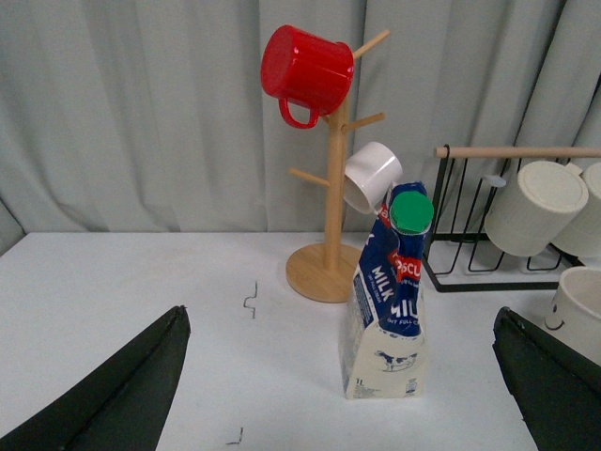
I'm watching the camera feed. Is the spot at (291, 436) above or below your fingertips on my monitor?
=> The spot at (291, 436) appears below the fingertips in the picture.
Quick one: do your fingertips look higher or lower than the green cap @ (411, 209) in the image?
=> The fingertips are lower in the image.
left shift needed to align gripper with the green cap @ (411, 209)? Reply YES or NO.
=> NO
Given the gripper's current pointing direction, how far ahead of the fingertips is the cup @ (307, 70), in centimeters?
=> The remaining forward travel before the fingers are even with the cup @ (307, 70) is 29.4 cm.
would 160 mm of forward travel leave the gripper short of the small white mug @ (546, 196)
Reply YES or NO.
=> YES
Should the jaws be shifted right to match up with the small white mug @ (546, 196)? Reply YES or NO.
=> YES
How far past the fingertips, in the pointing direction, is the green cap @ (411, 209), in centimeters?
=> In the gripper's forward direction, the gap from the tips to the green cap @ (411, 209) measures 16.1 cm.
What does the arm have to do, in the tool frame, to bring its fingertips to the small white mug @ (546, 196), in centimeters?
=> Using the gripper's own axes, the move from the fingertips to the small white mug @ (546, 196) is 26.0 cm right, 10.1 cm down and 29.3 cm forward.
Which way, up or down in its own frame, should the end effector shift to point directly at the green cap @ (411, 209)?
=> For pointing at the green cap @ (411, 209), the required vertical shift in the end effector's frame is down.
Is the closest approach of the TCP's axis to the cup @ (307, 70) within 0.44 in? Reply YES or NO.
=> NO
